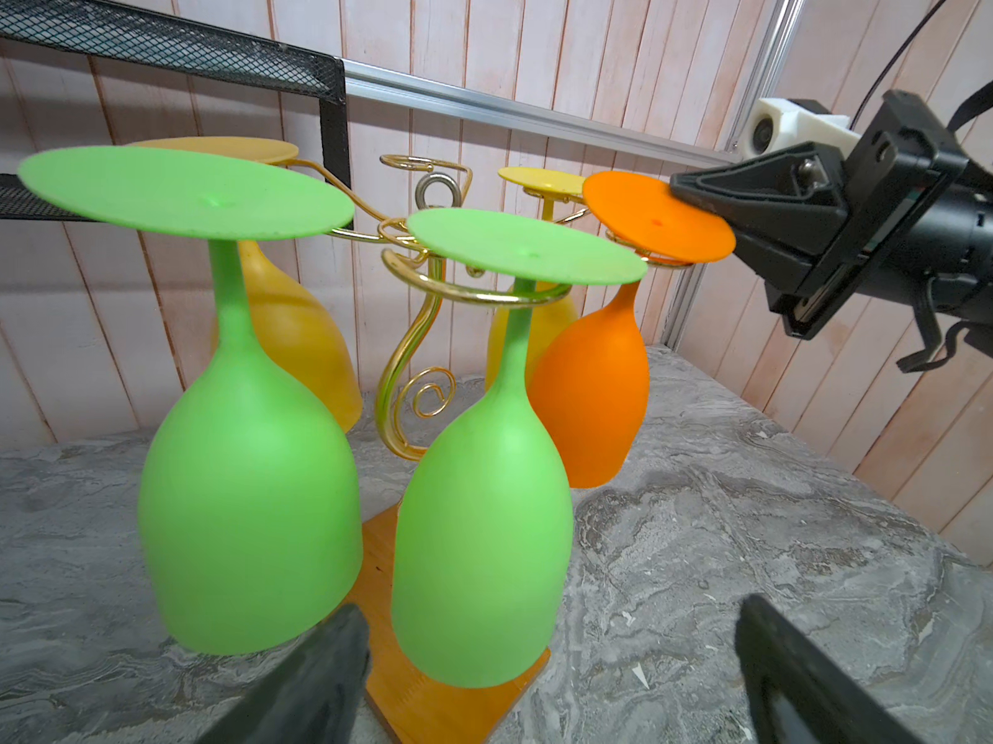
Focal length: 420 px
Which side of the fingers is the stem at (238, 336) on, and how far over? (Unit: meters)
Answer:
Left 0.111 m.
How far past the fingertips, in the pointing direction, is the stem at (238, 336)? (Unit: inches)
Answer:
3.0 in.
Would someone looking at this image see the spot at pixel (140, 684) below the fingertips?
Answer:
Yes.
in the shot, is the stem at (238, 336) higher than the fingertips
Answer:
Yes.
